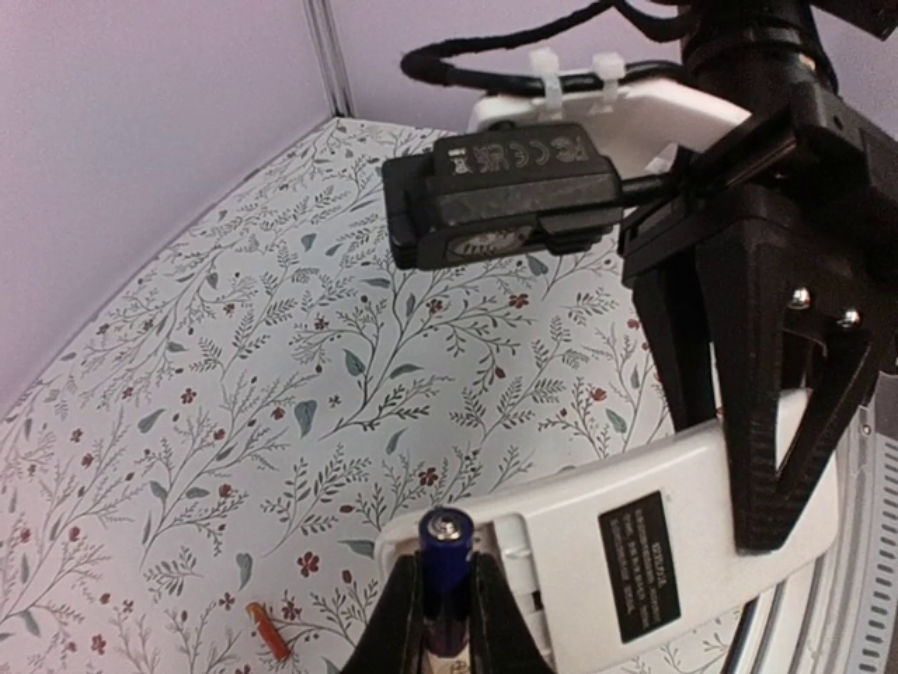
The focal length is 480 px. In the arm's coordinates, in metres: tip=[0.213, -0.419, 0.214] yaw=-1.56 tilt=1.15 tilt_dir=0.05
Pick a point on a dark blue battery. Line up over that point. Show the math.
Dark blue battery: pixel (446, 553)
Where the gripper would land: (446, 577)
Error right in the picture ≈ 0.002 m
Error up in the picture ≈ 0.001 m
Picture right, in the arm's axes = (cos(yaw), sin(yaw)) = (cos(-1.56), sin(-1.56)) = (0.011, -1.000)
Picture up, in the arm's axes = (-sin(yaw), cos(yaw)) = (1.000, 0.011)
Move = error right · picture right + error up · picture up = 0.002 · (0.011, -1.000) + 0.001 · (1.000, 0.011) = (0.001, -0.002) m
Goal = tip + move = (0.213, -0.419) + (0.001, -0.002) = (0.214, -0.421) m
Distance to move = √(0.001² + (-0.002)²) = 0.002 m
Lined up already (within 0.02 m)? 0.002 < 0.02, so yes
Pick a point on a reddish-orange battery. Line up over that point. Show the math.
Reddish-orange battery: pixel (268, 632)
Where the gripper would land: (446, 577)
Error right in the picture ≈ -0.135 m
Error up in the picture ≈ -0.003 m
Picture right, in the arm's axes = (cos(yaw), sin(yaw)) = (cos(-1.56), sin(-1.56)) = (0.011, -1.000)
Picture up, in the arm's axes = (-sin(yaw), cos(yaw)) = (1.000, 0.011)
Move = error right · picture right + error up · picture up = -0.135 · (0.011, -1.000) + (-0.003) · (1.000, 0.011) = (-0.004, 0.135) m
Goal = tip + move = (0.213, -0.419) + (-0.004, 0.135) = (0.209, -0.284) m
Distance to move = √((-0.004)² + 0.135²) = 0.135 m
Lined up already (within 0.02 m)? 0.135 ≥ 0.02, so no
